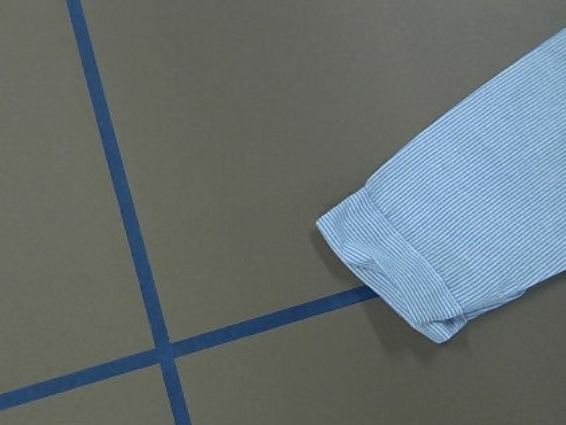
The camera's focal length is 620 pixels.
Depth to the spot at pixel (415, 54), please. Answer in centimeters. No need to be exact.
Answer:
~45cm
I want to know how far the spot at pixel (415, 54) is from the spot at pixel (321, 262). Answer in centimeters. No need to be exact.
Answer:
~17cm
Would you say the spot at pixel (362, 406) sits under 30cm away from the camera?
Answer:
no
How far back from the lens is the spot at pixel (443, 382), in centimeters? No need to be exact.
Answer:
~41cm
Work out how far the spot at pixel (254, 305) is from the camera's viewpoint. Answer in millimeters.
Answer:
~416mm
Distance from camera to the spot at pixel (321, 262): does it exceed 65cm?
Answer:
no
